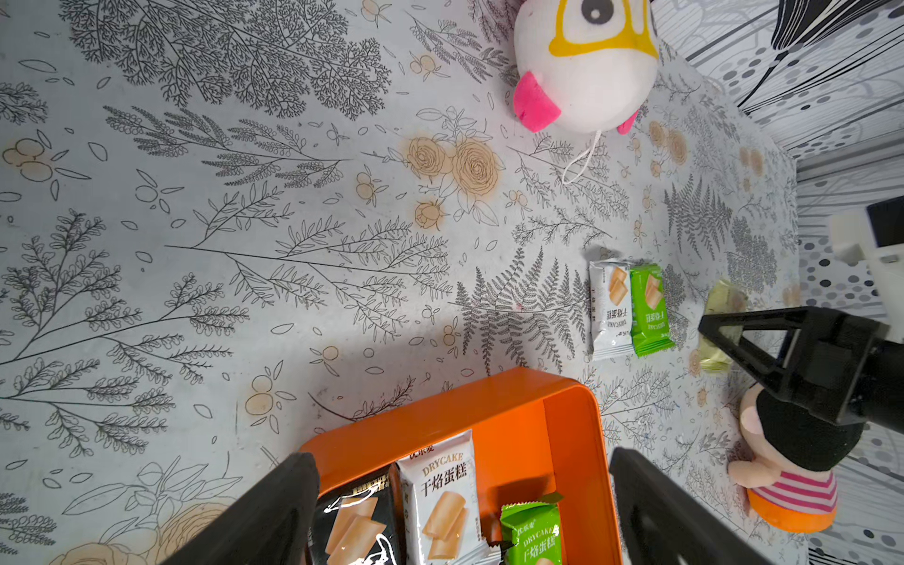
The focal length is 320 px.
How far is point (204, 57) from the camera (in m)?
0.171
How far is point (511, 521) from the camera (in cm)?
21.9
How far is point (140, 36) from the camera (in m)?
0.159
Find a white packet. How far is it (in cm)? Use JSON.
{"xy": [610, 273], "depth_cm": 28.3}
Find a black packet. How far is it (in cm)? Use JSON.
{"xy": [378, 485], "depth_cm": 16.6}
